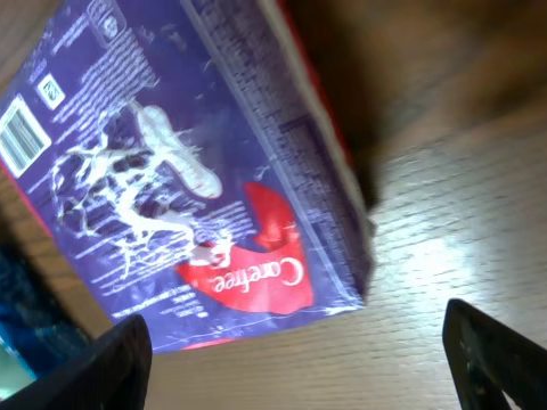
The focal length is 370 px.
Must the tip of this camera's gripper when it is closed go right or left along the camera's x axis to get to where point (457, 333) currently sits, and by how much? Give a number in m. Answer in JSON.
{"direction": "right", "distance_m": 0.040}

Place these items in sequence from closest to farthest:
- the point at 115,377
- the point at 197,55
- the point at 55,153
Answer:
the point at 115,377, the point at 197,55, the point at 55,153

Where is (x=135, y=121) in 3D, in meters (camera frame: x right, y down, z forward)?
(-0.041, -0.025, 0.110)

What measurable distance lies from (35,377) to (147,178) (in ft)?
0.758

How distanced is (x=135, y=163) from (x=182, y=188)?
0.69 inches

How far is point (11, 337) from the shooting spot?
25.5 cm

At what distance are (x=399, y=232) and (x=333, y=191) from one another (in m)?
0.062

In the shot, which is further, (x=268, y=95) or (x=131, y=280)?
(x=131, y=280)

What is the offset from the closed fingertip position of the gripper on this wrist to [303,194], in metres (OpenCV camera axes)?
(0.005, -0.037, 0.008)

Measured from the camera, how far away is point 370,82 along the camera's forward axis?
132 millimetres

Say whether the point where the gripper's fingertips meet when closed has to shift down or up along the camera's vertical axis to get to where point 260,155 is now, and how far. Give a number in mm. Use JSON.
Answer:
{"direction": "up", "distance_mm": 48}

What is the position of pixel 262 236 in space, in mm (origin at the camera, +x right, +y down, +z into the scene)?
(-3, 9, 111)

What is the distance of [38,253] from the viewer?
27.0 centimetres

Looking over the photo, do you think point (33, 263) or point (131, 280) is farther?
point (33, 263)

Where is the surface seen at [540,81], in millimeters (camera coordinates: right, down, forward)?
(84, -39, 112)

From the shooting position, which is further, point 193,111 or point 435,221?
point 435,221

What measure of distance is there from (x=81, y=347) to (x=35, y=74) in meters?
0.243

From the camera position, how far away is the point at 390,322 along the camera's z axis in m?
0.175

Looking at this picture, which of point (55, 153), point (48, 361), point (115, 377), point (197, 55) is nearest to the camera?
point (115, 377)

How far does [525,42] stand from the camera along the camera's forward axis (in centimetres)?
10.9

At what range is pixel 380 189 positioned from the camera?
0.149 metres

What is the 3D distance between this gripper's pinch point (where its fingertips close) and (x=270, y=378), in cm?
15.3

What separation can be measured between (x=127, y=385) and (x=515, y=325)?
0.494 feet

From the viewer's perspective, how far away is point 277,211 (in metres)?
0.106

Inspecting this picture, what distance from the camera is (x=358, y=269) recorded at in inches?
4.26

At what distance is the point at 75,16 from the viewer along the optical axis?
0.344 feet
